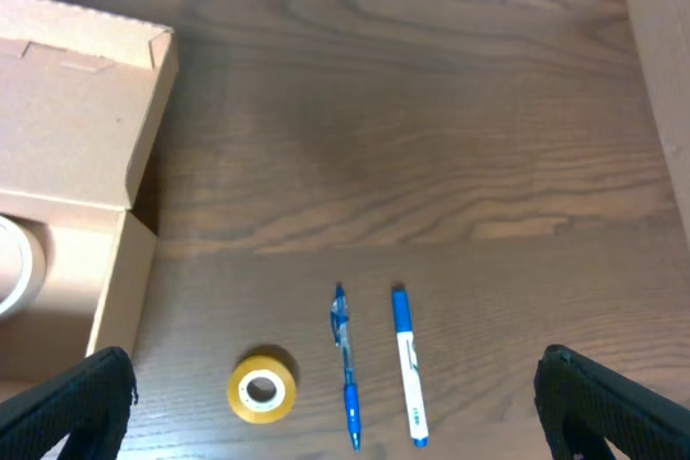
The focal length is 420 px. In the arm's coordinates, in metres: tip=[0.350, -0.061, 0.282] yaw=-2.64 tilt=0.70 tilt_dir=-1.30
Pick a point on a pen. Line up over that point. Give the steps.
Pen: pixel (339, 317)
Going straight down, the gripper lands at: (271, 344)
Error right in the picture ≈ 0.060 m
Error up in the picture ≈ 0.025 m
Picture right, in the arm's axes = (cos(yaw), sin(yaw)) = (cos(-2.64), sin(-2.64)) = (-0.877, -0.481)
Picture up, in the arm's axes = (-sin(yaw), cos(yaw)) = (0.481, -0.877)
Move = error right × picture right + error up × picture up = 0.060 × (-0.877, -0.481) + 0.025 × (0.481, -0.877) = (-0.041, -0.051) m
Goal = tip + move = (0.350, -0.061) + (-0.041, -0.051) = (0.309, -0.112) m
Distance to move = √((-0.041)² + (-0.051)²) = 0.065 m
Already lined up (within 0.02 m)? 0.065 ≥ 0.02, so no
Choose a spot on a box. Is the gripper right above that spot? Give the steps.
Box: pixel (51, 72)
Going straight down, the gripper lands at: (271, 344)
Error right in the picture ≈ -0.179 m
Error up in the picture ≈ 0.201 m
Picture right, in the arm's axes = (cos(yaw), sin(yaw)) = (cos(-2.64), sin(-2.64)) = (-0.877, -0.481)
Picture up, in the arm's axes = (-sin(yaw), cos(yaw)) = (0.481, -0.877)
Move = error right × picture right + error up × picture up = -0.179 × (-0.877, -0.481) + 0.201 × (0.481, -0.877) = (0.254, -0.090) m
Goal = tip + move = (0.350, -0.061) + (0.254, -0.090) = (0.604, -0.151) m
Distance to move = √(0.254² + (-0.090)²) = 0.269 m
Lined up (within 0.02 m)? 0.269 ≥ 0.02, so no
